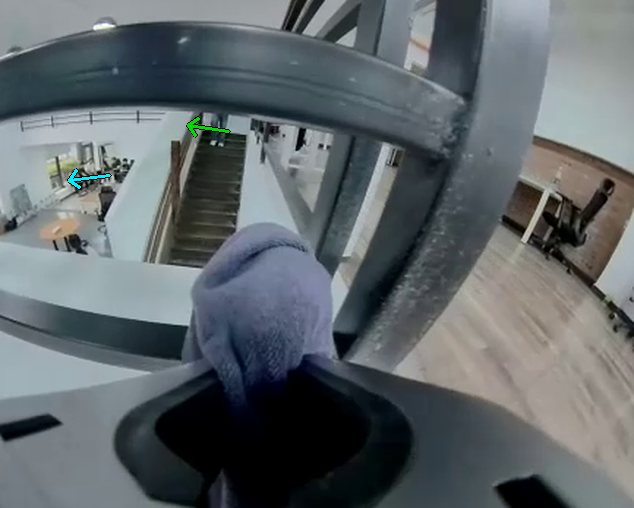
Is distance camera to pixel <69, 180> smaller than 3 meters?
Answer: No
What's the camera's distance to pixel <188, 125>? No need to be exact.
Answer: 3.7 meters
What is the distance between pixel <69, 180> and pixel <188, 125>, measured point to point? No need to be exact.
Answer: 7.8 meters
